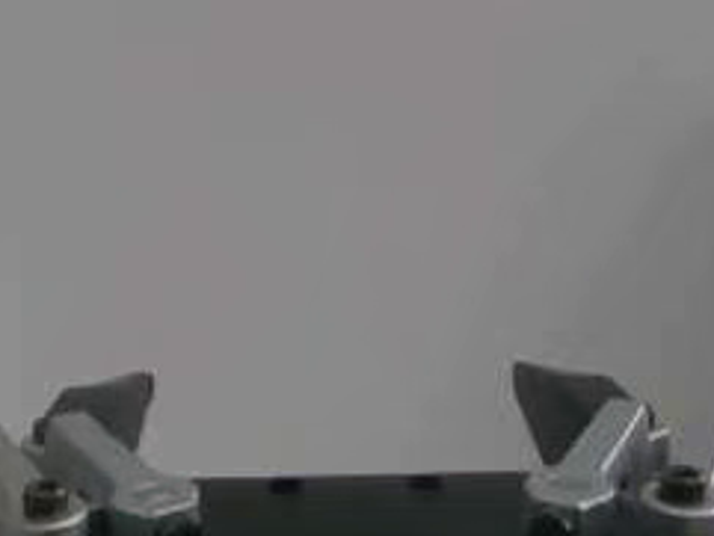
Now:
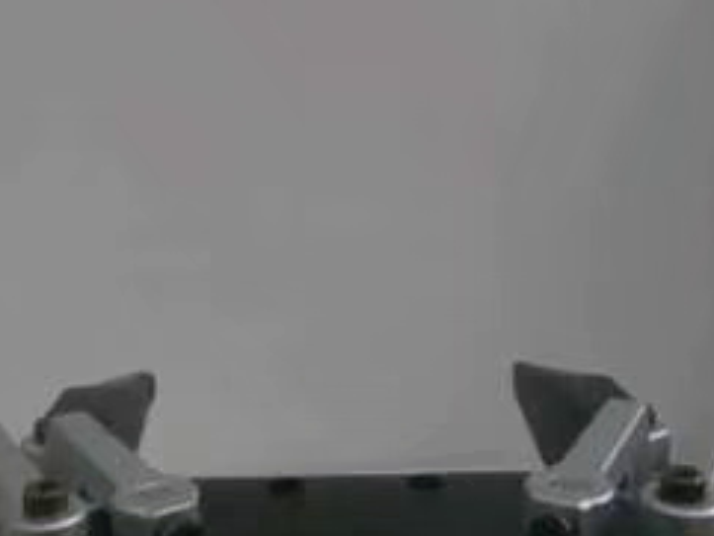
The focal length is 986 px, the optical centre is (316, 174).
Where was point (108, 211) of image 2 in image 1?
[47, 306]
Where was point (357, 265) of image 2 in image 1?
[286, 408]
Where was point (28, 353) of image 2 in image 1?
out of view
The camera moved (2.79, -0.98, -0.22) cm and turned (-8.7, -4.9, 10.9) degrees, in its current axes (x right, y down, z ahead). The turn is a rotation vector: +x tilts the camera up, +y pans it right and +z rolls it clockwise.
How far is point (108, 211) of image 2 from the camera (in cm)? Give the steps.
Same point in image 1: (47, 306)
Lens distortion: small
Without the rotation = (47, 306) rotated by (8.7, 4.9, -10.9) degrees = (153, 194)
Disparity in x = 153 − 108 = 45 px
Pixels from centre = 153 − 316 = -163 px
Depth = (focal length × move right − pixels from centre × move ahead) / disparity = (986 × 2.79 − (-163) × (-0.22)) / 45 = (2750.94 − 35.86) / 45 = 2715.08 / 45 = 60.3 cm
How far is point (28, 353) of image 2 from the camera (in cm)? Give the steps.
Same point in image 1: out of view, so can't triangulate
Depth by eye ≈ 59.7 cm
